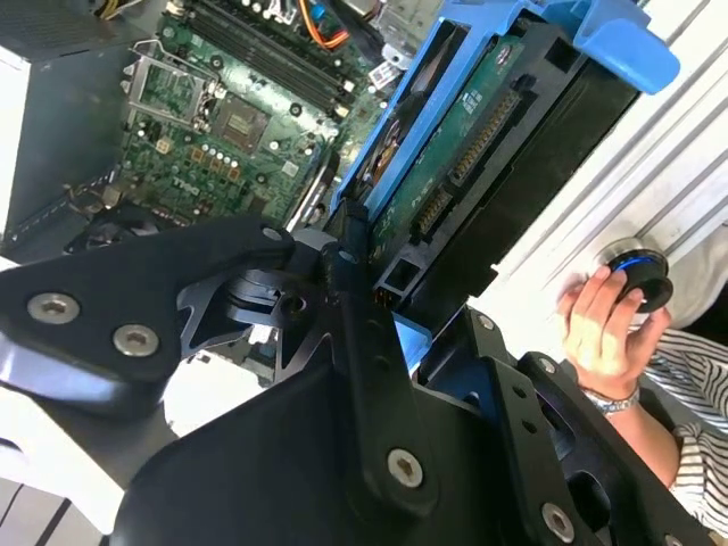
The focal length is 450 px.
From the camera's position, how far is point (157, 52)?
36.4 centimetres

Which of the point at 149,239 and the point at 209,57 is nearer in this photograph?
the point at 149,239

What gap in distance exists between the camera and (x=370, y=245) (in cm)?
14.2

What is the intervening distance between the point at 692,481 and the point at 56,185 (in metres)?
0.839

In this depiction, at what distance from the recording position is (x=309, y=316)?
112 mm

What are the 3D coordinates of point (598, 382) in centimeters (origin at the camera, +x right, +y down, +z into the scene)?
(27.0, 12.9, 51.1)

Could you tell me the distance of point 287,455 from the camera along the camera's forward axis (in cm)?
6.7

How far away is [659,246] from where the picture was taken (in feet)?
1.510

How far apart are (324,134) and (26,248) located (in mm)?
251

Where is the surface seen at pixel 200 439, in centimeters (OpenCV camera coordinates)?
(-2.3, 2.4, 6.3)

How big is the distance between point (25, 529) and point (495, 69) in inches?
60.61

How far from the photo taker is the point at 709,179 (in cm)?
42.0

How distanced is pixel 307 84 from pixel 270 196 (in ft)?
0.377

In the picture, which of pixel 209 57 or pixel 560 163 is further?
pixel 209 57

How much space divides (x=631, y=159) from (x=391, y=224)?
1.256 ft

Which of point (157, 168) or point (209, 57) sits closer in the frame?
point (209, 57)

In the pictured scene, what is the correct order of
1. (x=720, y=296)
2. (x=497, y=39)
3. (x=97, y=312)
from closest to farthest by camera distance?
(x=97, y=312)
(x=497, y=39)
(x=720, y=296)

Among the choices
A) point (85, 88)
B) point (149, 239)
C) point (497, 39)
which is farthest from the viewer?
point (85, 88)

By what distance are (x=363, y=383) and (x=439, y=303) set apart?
0.056m

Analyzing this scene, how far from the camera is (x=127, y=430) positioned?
6.7 cm

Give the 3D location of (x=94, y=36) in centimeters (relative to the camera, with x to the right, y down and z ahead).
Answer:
(-19.3, -16.8, 32.2)

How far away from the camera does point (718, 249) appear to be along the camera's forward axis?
717 mm

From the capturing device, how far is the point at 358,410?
72mm
